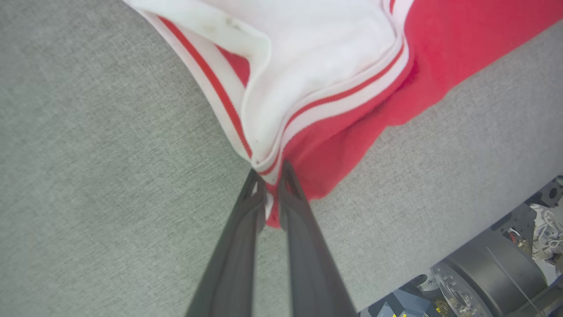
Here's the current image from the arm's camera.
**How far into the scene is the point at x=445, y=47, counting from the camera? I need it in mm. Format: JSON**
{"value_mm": 120}

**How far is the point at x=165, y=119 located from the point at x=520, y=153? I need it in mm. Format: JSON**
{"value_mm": 253}

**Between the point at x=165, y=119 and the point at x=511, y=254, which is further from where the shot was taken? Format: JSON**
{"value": "point at x=511, y=254"}

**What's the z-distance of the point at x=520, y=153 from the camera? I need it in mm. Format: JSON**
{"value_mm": 158}

